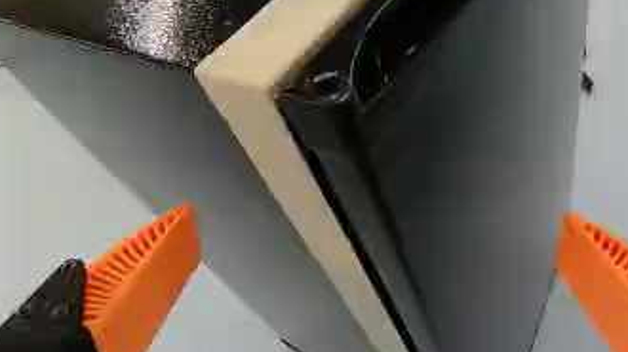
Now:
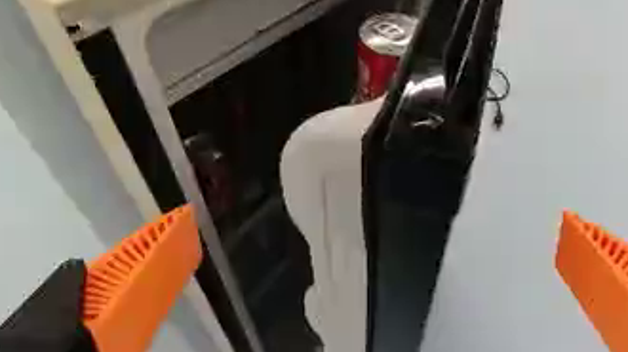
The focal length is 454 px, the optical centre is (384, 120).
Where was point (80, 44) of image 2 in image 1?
[290, 123]
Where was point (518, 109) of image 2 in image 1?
[604, 67]
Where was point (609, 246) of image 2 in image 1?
on the gripper
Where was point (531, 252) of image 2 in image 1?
out of view
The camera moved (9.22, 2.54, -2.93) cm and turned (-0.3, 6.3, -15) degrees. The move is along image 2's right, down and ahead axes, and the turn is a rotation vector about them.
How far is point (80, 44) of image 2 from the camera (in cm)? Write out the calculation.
Same point in image 1: (290, 123)
Lens distortion: small
Without the rotation = (290, 123) rotated by (0.3, -6.3, 15) degrees = (240, 89)
Parallax in x = 240 - 80 = 160 px
Pixels from centre = 240 - 384 = -144 px
Depth = (focal length × move right - pixels from centre × move ahead) / parallax = (454 × 9.22 - (-144) × (-2.93)) / 160 = (4185.88 - 421.92) / 160 = 3763.96 / 160 = 23.5 cm
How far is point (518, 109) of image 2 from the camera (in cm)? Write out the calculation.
Same point in image 1: (604, 67)
Lens distortion: small
Without the rotation = (604, 67) rotated by (0.3, -6.3, 15) degrees = (552, 117)
Parallax in x = 552 - 518 = 34 px
Pixels from centre = 552 - 384 = 168 px
Depth = (focal length × move right - pixels from centre × move ahead) / parallax = (454 × 9.22 - 168 × (-2.93)) / 34 = (4185.88 - (-492.24)) / 34 = 4678.12 / 34 = 137.6 cm
